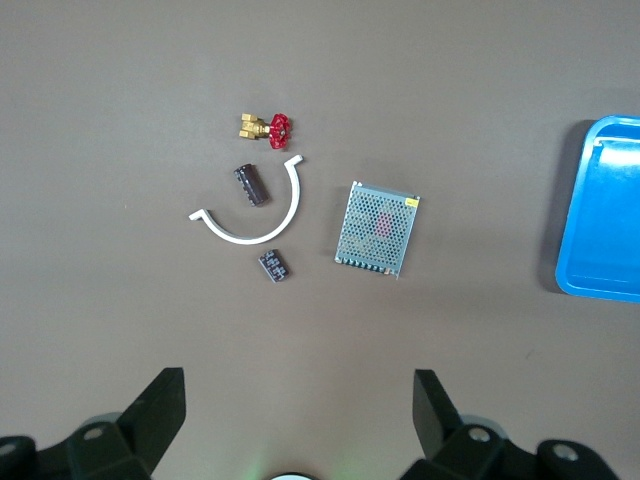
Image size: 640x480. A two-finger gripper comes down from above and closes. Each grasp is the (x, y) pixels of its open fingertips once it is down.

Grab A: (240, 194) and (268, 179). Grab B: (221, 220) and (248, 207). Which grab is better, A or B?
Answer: A

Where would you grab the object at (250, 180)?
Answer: [[241, 191], [265, 178]]

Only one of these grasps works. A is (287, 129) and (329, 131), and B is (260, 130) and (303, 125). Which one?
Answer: B

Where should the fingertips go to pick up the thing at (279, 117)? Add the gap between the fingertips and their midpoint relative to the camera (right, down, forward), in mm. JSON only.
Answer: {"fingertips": [[267, 132], [296, 132]], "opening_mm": 44, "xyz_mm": [-62, -168, 583]}

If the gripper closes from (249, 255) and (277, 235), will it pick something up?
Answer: No

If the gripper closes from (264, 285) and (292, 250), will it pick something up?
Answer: Yes

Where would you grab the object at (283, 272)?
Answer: [[263, 271], [287, 256]]

